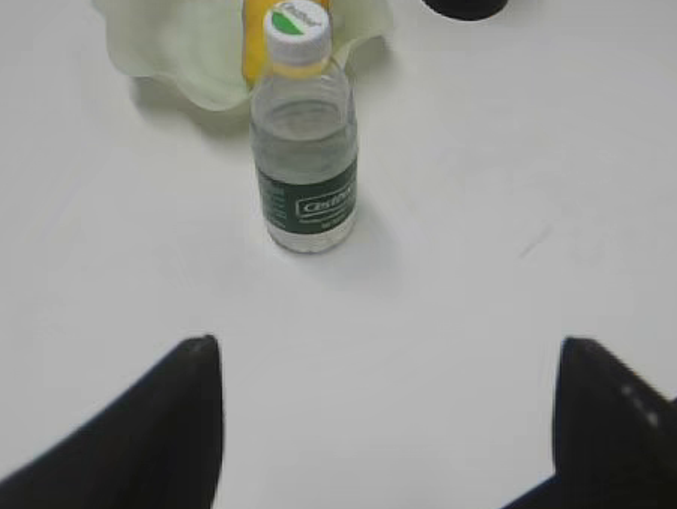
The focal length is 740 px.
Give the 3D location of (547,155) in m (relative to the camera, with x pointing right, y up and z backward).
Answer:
(0.148, 0.070, -0.515)

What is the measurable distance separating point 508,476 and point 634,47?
1.190 ft

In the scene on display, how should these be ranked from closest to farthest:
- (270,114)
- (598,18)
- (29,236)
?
(270,114) < (29,236) < (598,18)

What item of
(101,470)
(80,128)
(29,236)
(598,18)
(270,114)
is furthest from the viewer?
(598,18)

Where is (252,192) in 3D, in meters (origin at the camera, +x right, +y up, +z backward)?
(-0.057, 0.041, -0.495)

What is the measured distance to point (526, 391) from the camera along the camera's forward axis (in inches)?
16.67

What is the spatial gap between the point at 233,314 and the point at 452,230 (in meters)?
0.150

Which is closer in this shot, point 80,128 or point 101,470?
point 101,470

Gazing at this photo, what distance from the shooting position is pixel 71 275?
0.461 meters

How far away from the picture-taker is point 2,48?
56.4 cm

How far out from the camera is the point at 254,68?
507 mm

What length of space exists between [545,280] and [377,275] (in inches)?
4.15

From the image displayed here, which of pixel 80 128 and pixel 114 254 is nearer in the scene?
pixel 114 254

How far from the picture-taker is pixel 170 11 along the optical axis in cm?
56.8

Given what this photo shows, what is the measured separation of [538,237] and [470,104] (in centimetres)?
12.3

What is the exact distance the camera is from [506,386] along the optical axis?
1.394ft

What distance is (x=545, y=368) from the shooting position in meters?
0.431

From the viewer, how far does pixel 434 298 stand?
0.454 m

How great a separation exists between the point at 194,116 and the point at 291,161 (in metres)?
0.168

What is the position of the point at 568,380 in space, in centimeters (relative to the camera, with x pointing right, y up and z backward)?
(3.4, -1.9, -11.0)

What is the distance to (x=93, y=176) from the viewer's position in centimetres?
50.1

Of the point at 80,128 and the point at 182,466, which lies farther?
the point at 80,128

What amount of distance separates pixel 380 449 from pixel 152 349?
0.465ft
